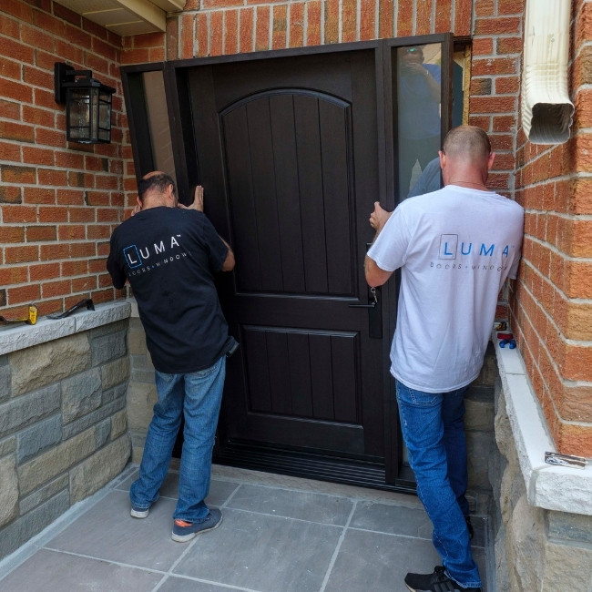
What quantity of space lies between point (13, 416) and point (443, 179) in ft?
7.51

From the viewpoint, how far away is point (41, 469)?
286 cm

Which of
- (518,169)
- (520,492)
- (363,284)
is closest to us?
(520,492)

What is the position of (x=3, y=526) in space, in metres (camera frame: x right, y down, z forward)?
(-1.36, 1.08, 2.64)

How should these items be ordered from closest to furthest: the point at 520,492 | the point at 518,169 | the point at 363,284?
the point at 520,492
the point at 518,169
the point at 363,284

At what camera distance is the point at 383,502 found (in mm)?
3199

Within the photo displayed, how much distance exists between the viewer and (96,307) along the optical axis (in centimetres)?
320

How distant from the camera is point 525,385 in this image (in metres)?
1.86

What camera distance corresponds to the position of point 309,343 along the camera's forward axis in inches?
129

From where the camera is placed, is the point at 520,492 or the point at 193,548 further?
the point at 193,548

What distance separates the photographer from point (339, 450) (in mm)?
3371

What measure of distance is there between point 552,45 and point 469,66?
1.50m

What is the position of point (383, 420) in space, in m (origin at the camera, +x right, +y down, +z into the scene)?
(0.50, 0.70, 3.21)

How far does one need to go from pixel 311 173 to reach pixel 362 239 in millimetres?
446

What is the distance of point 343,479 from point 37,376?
1741 mm

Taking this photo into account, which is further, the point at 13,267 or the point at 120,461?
the point at 120,461

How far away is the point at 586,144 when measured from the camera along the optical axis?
1.29m

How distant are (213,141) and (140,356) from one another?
4.47 feet

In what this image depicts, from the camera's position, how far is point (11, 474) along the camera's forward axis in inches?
105

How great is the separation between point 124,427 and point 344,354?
1.46 m

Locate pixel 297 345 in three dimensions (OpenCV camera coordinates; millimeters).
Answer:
(8, 290, 3305)

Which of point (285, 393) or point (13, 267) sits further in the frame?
point (285, 393)

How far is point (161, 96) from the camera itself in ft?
10.4
